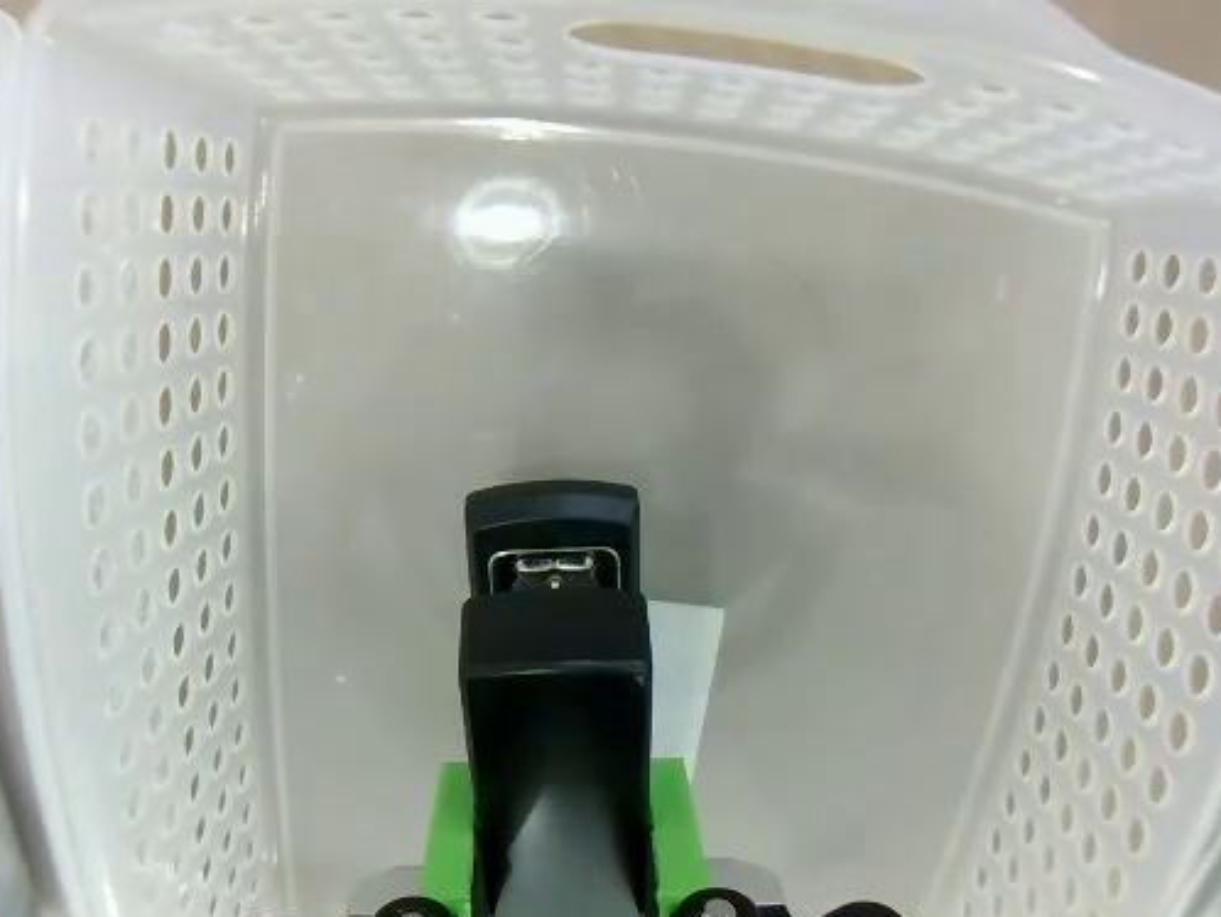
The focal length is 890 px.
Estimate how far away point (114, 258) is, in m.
0.128
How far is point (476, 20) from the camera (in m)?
0.111
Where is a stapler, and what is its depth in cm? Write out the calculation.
Pixel: (552, 773)
Opposite edges: (469, 764), (650, 758)
Span in pixels = √((650 - 469)² + (764 - 758)²) = 181 px
Physical span ≈ 2.5 cm
Depth = focal length × physical span / span in pixels = 890 × 2.5 / 181 = 12.3 cm
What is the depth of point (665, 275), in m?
0.175
